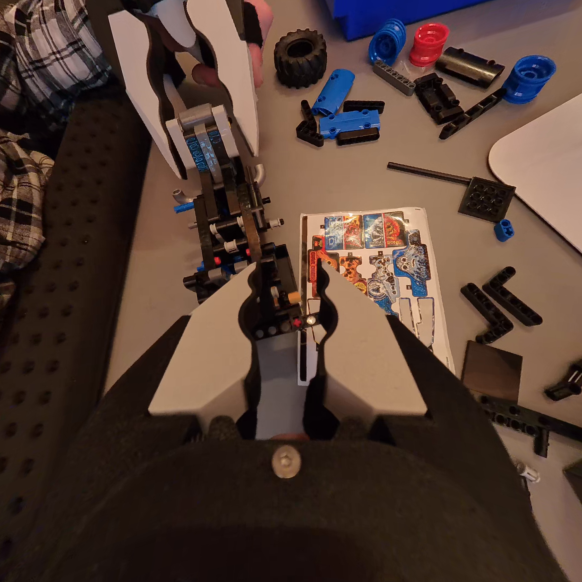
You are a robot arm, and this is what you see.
1. At what distance from the camera does the surface at x=514, y=332 appear?
(1) 255 millimetres (2) 175 millimetres
(2)
2. Which one's nearer, the surface at x=431, y=302 or the black tyre @ x=300, y=63?
(1) the surface at x=431, y=302 (2) the black tyre @ x=300, y=63
(1)
3. How much distance lies between the sticker sheet @ x=372, y=270 and the surface at x=543, y=8, point to point?
(1) 219 millimetres (2) 140 millimetres (3) 343 millimetres
(3)
